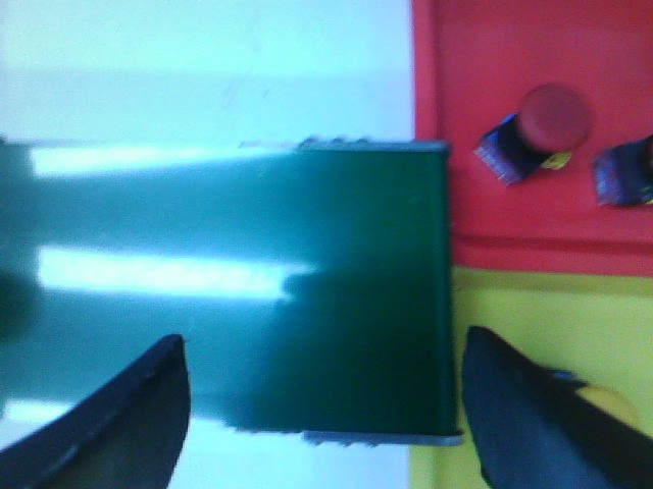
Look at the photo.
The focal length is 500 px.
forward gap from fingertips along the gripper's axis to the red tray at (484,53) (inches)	10
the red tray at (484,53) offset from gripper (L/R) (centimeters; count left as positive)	-10
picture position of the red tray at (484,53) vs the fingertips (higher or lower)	higher
